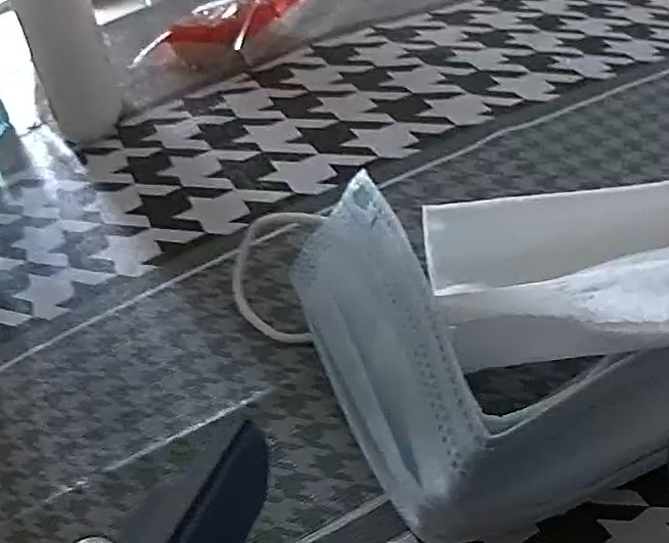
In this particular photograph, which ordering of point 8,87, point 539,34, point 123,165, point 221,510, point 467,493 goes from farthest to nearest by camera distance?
point 8,87
point 539,34
point 123,165
point 467,493
point 221,510

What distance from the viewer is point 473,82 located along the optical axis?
267 mm

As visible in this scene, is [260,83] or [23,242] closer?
[23,242]

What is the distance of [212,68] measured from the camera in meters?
0.318

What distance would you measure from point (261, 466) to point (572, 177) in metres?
0.158

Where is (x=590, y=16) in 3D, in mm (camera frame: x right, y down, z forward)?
(136, -141, 304)

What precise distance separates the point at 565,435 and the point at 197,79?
263 millimetres

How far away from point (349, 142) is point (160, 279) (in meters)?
0.093

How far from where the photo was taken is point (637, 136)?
0.731 feet

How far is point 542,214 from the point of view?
0.181 meters

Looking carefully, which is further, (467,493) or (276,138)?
(276,138)

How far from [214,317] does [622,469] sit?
0.126 metres

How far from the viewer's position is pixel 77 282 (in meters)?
0.218

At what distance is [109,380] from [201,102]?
0.157 meters

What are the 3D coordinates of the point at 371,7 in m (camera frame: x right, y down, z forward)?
(0.017, -0.153, 0.345)

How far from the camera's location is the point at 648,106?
0.236m

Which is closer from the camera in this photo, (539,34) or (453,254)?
(453,254)

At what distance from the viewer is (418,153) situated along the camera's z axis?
0.235m

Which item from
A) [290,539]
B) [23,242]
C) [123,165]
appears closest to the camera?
[290,539]

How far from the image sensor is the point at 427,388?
0.395 ft

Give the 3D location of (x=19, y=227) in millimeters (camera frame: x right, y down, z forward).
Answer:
(-139, -18, 250)

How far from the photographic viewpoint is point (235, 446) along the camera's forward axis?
100 millimetres

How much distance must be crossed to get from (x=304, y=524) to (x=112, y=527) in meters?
0.052
